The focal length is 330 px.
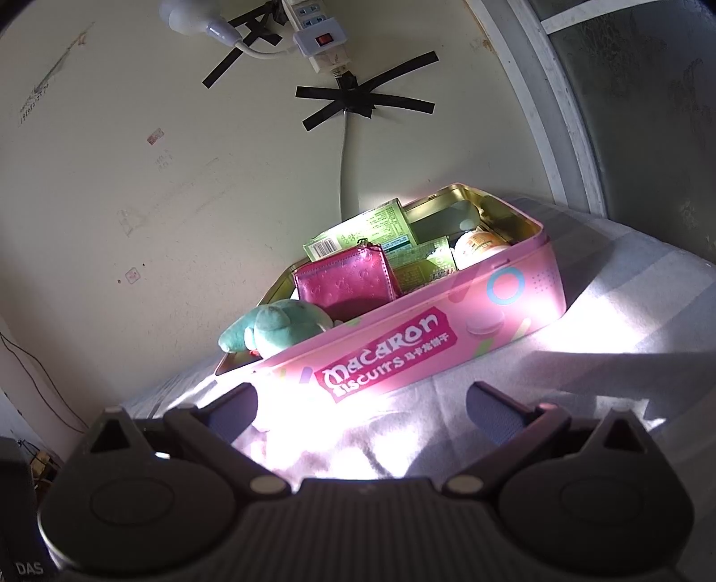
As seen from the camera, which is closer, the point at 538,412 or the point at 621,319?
the point at 538,412

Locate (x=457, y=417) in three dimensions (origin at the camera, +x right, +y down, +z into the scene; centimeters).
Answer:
(5.8, 7.0, 20.0)

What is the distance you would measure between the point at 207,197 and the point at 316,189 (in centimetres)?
17.9

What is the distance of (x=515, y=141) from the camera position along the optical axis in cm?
46.2

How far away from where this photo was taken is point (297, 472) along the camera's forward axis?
0.223 m

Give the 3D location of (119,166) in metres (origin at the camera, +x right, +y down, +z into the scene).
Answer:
(-0.432, -0.249, 0.421)

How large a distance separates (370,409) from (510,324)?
0.123 m

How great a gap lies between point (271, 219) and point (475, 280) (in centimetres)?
38.2

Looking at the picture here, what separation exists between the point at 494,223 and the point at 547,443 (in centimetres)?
34.1

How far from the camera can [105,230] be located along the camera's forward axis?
0.466m

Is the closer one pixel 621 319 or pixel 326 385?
pixel 621 319

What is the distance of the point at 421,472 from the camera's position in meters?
0.178

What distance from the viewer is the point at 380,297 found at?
0.311 m

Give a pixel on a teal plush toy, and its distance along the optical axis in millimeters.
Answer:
[278, 324], 254 millimeters

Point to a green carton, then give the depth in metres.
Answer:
[362,228], 0.365 metres

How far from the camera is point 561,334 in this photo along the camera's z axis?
0.207 meters

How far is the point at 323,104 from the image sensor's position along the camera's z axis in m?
0.424

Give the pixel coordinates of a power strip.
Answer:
(317, 35)

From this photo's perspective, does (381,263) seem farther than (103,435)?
Yes

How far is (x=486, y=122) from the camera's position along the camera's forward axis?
0.447 m

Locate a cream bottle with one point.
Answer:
[481,246]

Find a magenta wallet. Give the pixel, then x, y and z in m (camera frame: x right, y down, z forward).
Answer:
(344, 281), at (-0.021, -0.026, 0.322)
